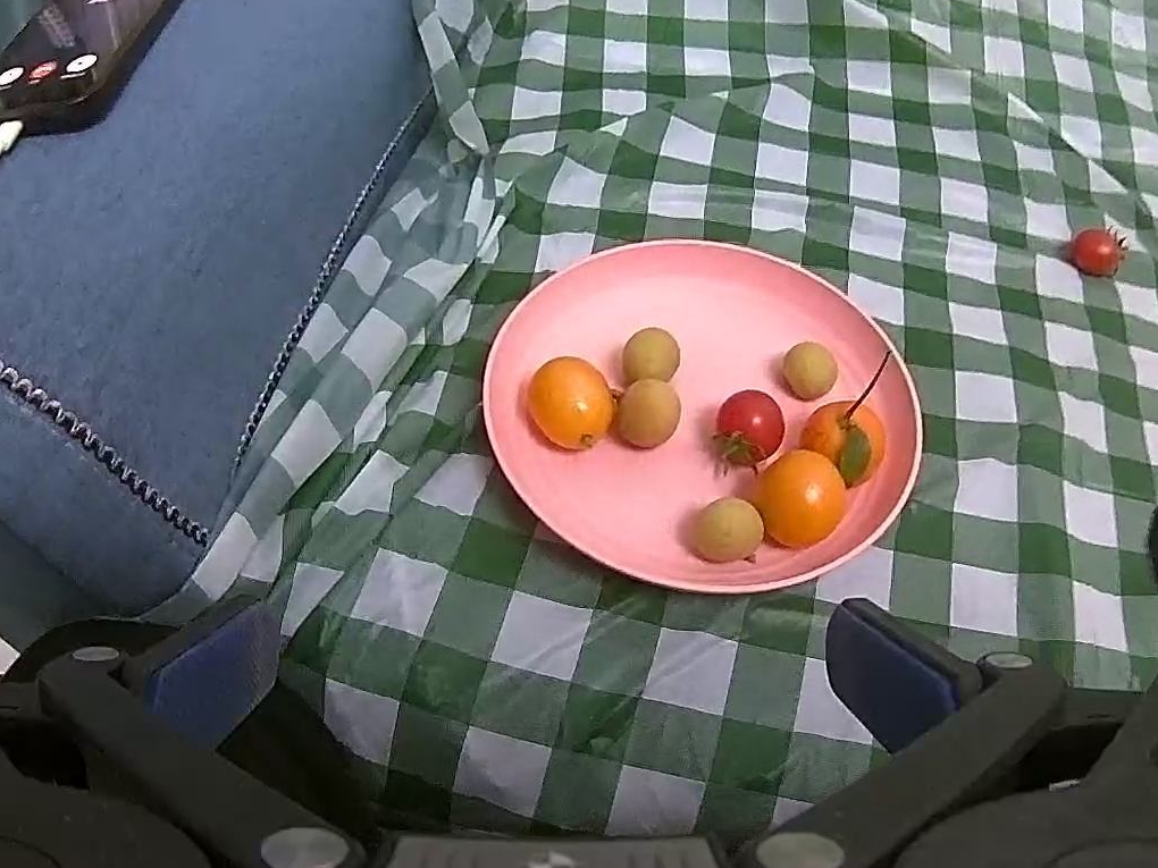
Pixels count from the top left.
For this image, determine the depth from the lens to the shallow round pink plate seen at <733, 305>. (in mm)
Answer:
Around 418 millimetres.
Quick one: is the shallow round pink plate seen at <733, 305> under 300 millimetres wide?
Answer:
yes
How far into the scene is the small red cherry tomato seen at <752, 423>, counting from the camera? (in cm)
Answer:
Roughly 34.9 centimetres.
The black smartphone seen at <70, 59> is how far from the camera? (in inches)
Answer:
I'd say 11.3 inches.
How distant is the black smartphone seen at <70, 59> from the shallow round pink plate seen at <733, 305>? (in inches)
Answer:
They're about 13.1 inches apart.
